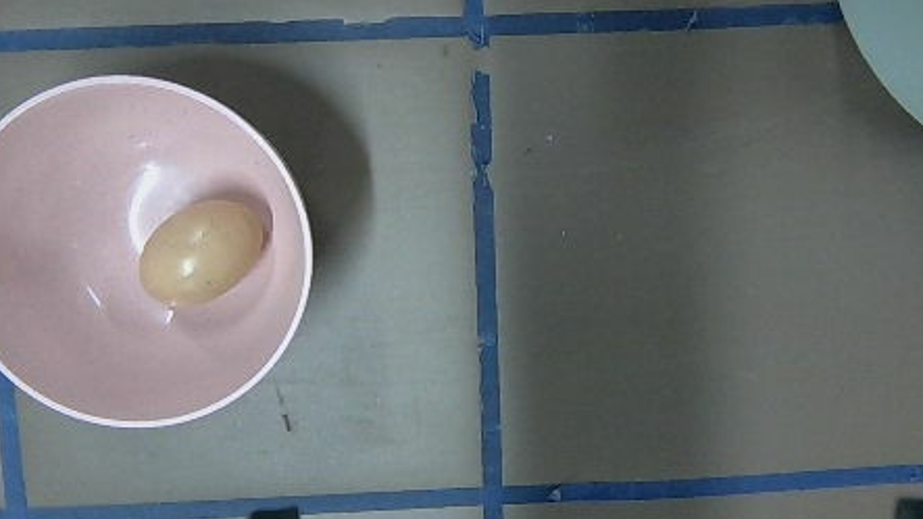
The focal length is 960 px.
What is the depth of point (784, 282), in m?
0.484
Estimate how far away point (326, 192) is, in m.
0.470
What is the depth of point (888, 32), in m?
0.403
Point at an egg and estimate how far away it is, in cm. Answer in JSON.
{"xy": [203, 251], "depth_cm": 43.0}
